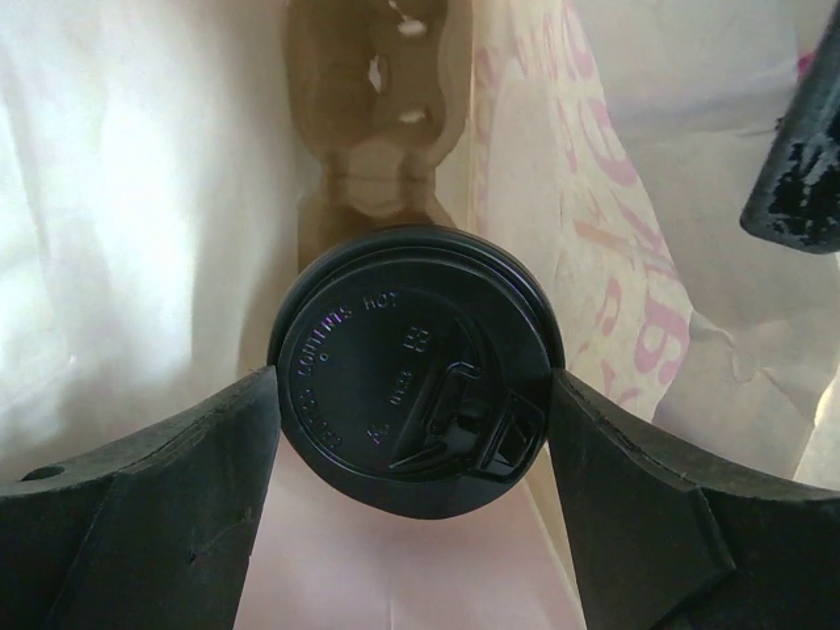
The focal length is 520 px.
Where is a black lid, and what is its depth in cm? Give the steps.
Location: (415, 351)
Edges: (380, 507), (445, 230)
Size in the image = √((445 − 380)² + (507 − 230)²) = 285 px
Real size ≈ 8.1 cm
Depth = focal length × real size / size in the image = 520 × 8.1 / 285 = 14.8 cm
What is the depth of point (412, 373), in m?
0.142
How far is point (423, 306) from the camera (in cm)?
13.8
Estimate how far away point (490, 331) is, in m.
0.138
